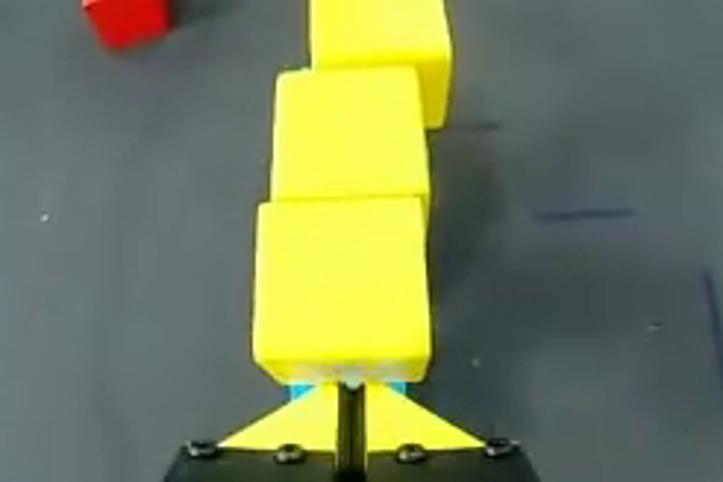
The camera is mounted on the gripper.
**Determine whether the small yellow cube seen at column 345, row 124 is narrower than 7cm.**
Yes

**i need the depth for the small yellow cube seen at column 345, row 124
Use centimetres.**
About 11.7cm

